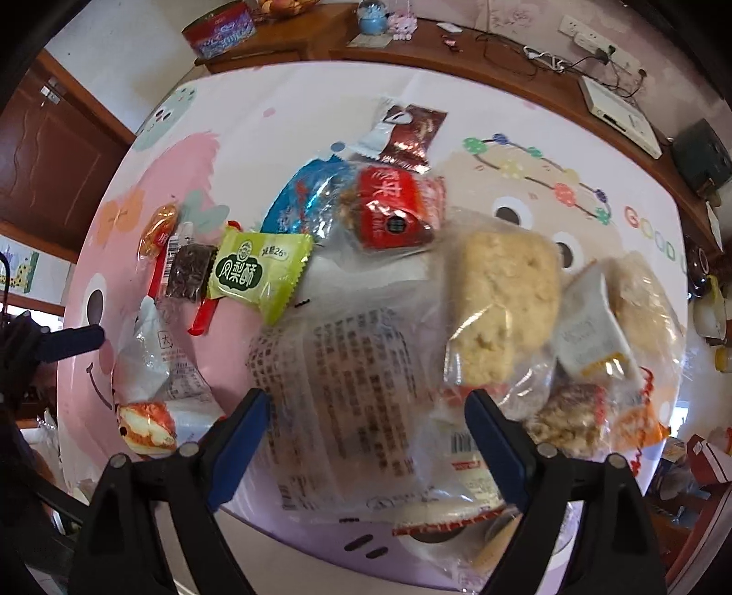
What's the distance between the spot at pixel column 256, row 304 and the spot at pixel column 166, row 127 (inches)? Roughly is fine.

Around 12 in.

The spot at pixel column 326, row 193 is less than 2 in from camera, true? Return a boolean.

False

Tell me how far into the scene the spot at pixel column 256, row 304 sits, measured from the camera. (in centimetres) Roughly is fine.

Around 13 cm.

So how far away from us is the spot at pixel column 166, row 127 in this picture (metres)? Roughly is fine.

0.21 m.

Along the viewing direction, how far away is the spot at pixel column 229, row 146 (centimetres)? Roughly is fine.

It's roughly 19 cm from the lens.

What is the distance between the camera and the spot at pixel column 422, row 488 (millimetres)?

Maybe 95 mm.

